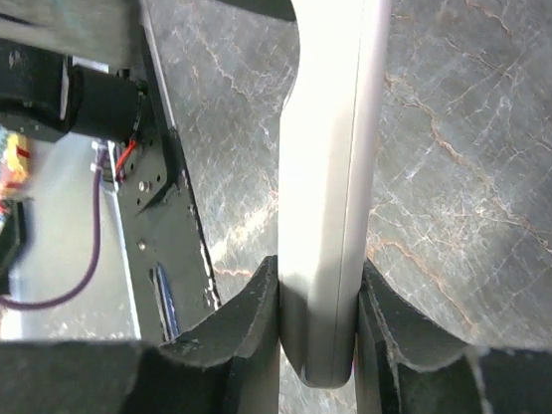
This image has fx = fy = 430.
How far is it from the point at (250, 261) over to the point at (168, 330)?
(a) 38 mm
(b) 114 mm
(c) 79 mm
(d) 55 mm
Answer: (b) 114 mm
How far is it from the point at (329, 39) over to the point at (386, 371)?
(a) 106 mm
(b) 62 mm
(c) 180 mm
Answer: (b) 62 mm
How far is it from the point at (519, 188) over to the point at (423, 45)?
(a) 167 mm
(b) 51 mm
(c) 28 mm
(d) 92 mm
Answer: (d) 92 mm
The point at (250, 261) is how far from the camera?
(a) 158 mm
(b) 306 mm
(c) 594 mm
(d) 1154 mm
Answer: (b) 306 mm
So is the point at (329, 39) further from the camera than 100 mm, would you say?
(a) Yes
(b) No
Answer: (b) No
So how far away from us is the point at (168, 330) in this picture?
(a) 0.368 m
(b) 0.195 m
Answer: (a) 0.368 m
